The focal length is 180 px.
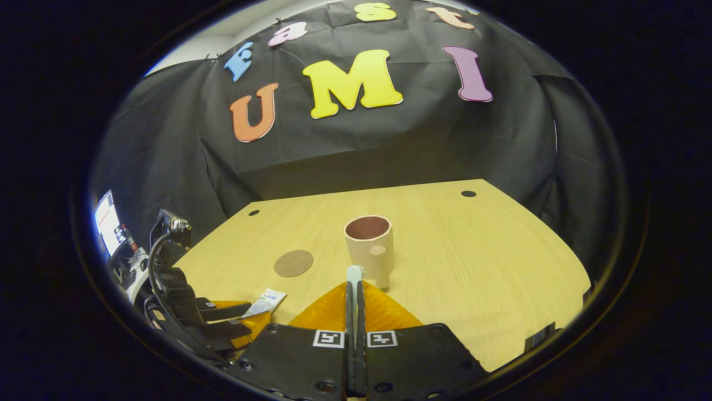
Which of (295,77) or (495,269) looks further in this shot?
(295,77)

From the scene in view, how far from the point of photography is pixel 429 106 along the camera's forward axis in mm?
506

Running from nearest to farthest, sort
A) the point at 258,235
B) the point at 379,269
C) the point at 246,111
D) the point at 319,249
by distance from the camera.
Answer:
the point at 379,269
the point at 319,249
the point at 258,235
the point at 246,111

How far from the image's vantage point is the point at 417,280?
0.845 feet

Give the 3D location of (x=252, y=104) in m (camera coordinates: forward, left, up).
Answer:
(0.665, 0.550, 0.600)

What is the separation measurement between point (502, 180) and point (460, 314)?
2.193ft

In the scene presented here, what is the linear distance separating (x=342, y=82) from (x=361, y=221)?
650 millimetres

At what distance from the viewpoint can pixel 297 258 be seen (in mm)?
366

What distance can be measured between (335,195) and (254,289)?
0.512 metres

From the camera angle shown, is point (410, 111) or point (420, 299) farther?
point (410, 111)

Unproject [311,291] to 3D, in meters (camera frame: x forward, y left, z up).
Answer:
(0.273, 0.082, -0.169)

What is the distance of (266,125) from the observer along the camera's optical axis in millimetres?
691

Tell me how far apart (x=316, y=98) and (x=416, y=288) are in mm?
795

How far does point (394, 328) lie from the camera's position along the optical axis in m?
0.073

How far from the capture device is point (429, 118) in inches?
20.80

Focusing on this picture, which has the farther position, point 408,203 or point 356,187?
point 356,187

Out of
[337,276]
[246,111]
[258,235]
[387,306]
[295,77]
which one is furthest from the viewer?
[246,111]

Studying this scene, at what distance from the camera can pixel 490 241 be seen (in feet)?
0.947

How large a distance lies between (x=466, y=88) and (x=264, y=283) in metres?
0.885

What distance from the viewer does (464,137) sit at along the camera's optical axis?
0.528 m

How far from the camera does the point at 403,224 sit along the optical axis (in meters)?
0.428

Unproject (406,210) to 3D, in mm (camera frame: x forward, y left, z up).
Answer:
(491, -135, -16)

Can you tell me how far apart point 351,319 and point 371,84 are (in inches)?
29.42
